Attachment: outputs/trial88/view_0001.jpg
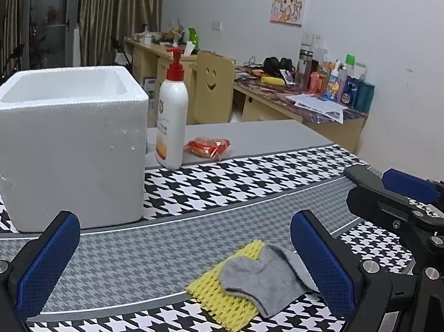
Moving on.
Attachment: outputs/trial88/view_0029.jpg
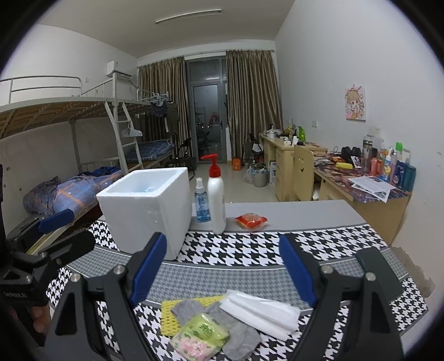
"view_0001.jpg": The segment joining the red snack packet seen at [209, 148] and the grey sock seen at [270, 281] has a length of 28.5 cm.
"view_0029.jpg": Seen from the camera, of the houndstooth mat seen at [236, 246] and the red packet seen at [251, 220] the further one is the red packet.
